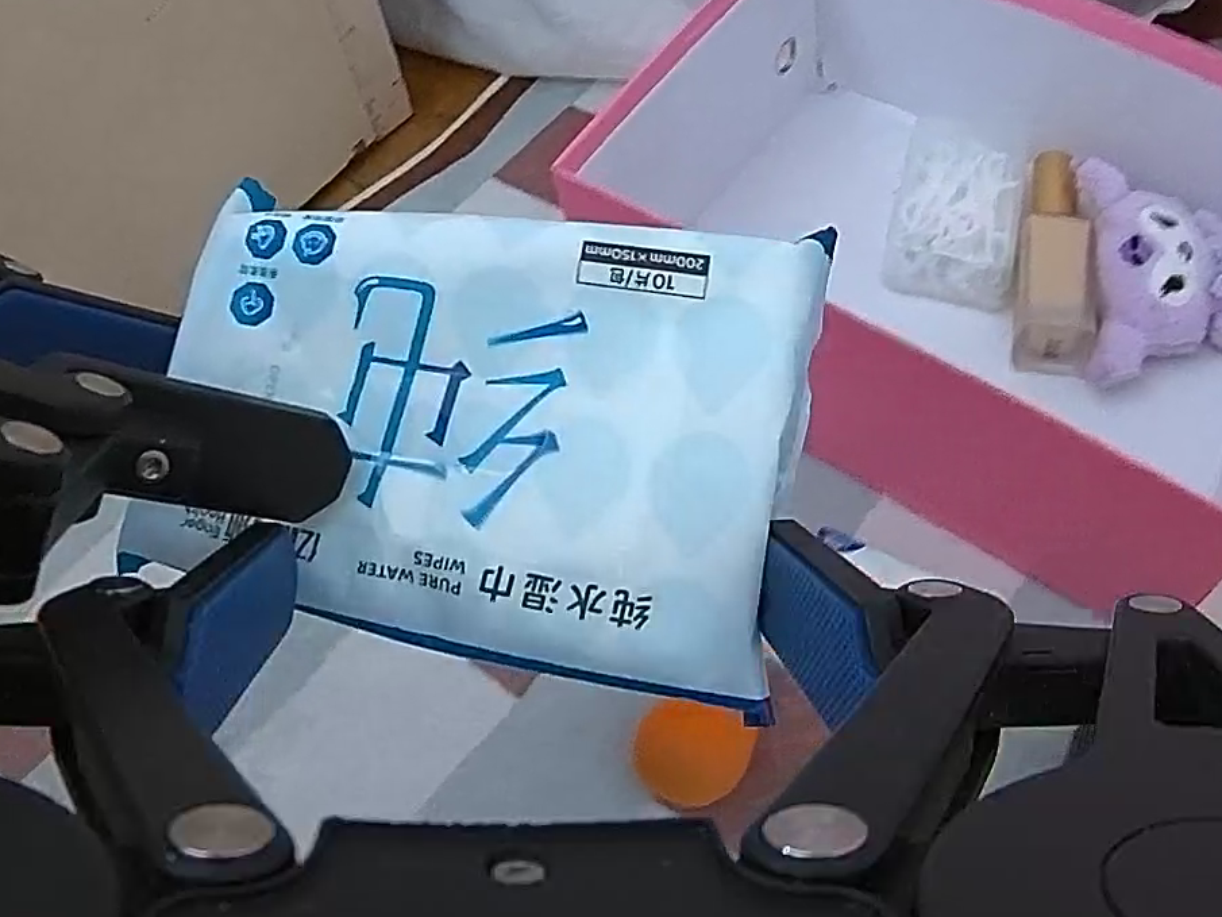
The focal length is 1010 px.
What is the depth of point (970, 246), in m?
0.408
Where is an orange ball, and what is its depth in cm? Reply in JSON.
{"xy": [694, 750], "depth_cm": 30.2}
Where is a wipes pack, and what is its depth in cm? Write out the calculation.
Position in the image: (519, 419)
Endpoints: (450, 653), (515, 220)
Apparent span = sqrt((515 - 450)**2 + (653 - 220)**2) = 438 px
Actual span ~ 6.4 cm
Distance = focal length * actual span / apparent span = 1010 * 6.4 / 438 = 14.8 cm
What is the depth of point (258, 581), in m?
0.118
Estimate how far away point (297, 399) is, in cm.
15.2
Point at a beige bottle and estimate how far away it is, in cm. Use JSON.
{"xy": [1052, 270], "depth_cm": 38.5}
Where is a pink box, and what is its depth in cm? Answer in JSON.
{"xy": [937, 446], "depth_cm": 32.2}
